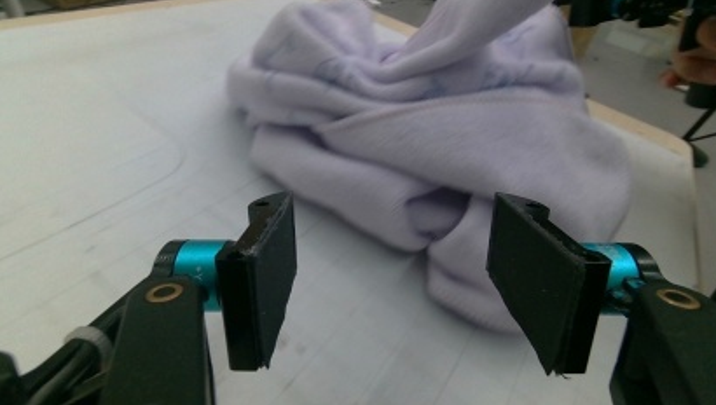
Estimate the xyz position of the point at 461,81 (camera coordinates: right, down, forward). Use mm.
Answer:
(49, -57, 177)

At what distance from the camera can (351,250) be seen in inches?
7.79

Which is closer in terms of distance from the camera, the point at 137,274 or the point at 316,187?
the point at 137,274

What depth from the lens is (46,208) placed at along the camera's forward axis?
0.180 m

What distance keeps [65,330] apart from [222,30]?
0.324m

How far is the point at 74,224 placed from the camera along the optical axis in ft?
0.577

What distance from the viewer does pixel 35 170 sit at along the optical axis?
0.643 feet

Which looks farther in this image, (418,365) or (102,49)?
(102,49)

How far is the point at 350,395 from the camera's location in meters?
0.144

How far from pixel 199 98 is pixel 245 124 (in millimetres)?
46

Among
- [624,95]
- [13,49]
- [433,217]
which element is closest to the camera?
[433,217]

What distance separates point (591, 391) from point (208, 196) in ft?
0.675

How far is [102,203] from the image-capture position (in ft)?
0.618

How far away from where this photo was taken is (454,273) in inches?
6.96

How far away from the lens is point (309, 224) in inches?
8.07

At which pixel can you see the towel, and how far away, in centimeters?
(440, 124), 16.5 centimeters

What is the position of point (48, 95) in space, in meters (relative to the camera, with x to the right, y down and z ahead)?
(-0.204, -0.071, 0.245)

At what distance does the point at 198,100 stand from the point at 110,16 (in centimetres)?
17.1
